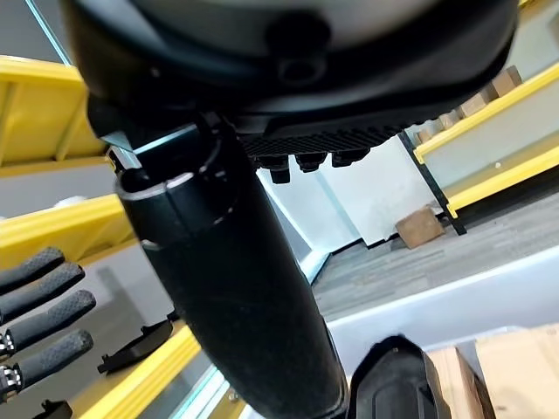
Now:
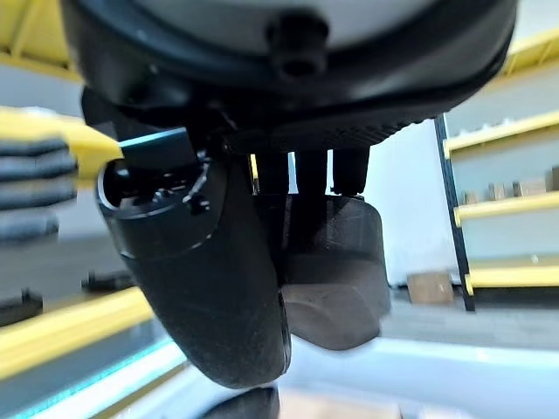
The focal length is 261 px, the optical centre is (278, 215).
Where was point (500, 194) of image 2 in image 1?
[447, 122]
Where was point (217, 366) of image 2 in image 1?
on the gripper
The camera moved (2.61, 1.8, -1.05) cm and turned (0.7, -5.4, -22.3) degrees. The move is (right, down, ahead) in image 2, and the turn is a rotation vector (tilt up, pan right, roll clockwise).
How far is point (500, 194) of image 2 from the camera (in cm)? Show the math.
In image 1: (447, 122)
Lens distortion: small
With the camera's turn undone = (447, 122) rotated by (-0.7, 5.4, 22.3) degrees = (508, 200)
Parallax in x = 508 − 500 = 8 px, too small to triangulate
Depth ≈ 146.9 cm
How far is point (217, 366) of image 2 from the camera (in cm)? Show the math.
In image 1: it moves with the camera, so can't triangulate
Depth ≈ 8.2 cm
